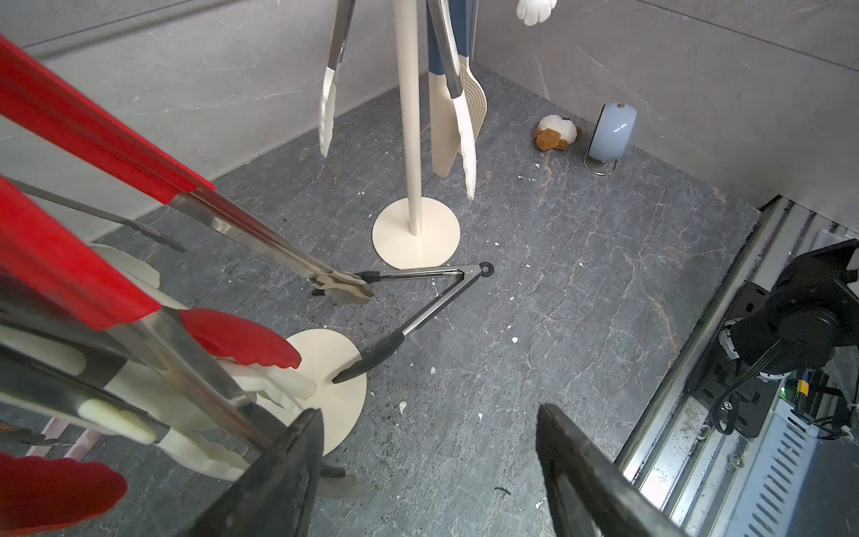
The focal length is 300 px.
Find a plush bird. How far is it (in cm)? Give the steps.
Pixel: (556, 133)
Edge pixels: (540, 149), (568, 118)
Apparent span = √((568 - 540)² + (149 - 118)²) = 42 px
Actual span ≈ 7.7 cm
Depth = focal length × actual span / apparent span = 300 × 7.7 / 42 = 55.0 cm
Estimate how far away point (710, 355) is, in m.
0.366
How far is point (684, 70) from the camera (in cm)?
52.5
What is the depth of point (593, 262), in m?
0.450
